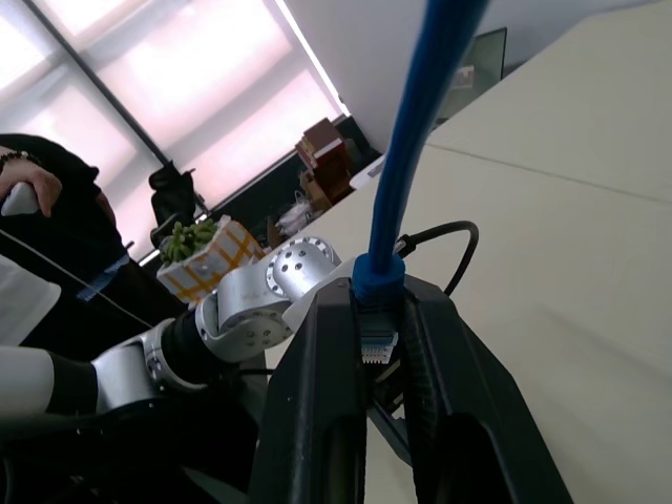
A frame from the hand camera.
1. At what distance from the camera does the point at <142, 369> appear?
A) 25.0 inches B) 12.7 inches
B
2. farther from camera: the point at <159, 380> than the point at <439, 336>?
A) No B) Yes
B
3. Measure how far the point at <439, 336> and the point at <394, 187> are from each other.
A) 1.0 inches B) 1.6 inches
A
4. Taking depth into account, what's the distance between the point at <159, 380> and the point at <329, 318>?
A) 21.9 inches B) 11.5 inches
B
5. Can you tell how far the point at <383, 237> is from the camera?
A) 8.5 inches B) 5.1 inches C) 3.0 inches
C
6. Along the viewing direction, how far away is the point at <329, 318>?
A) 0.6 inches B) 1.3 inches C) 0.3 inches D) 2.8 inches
D
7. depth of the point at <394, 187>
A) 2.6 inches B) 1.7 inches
A
